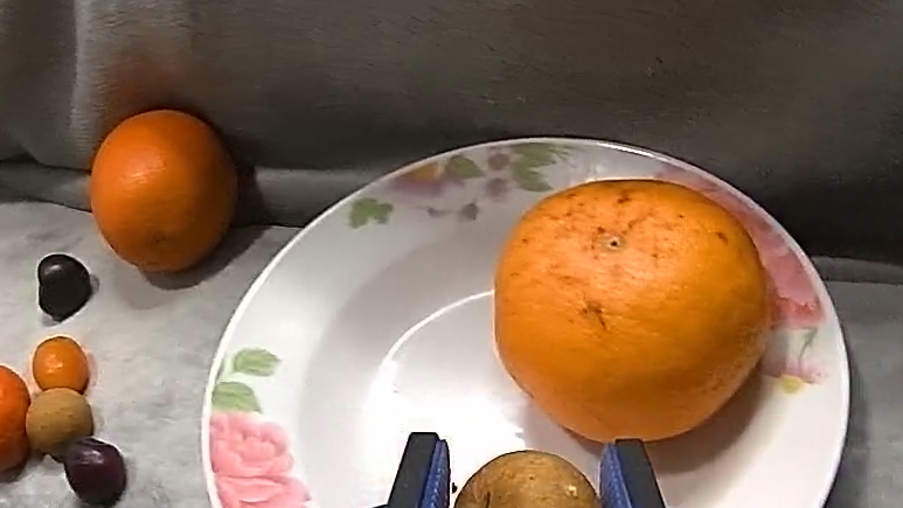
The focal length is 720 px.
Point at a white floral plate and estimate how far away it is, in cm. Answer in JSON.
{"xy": [358, 342], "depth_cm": 22.7}
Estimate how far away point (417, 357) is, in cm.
22.7
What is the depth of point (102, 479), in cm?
20.5
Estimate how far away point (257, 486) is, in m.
0.18
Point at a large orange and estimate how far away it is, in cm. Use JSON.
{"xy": [630, 300], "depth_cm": 16.0}
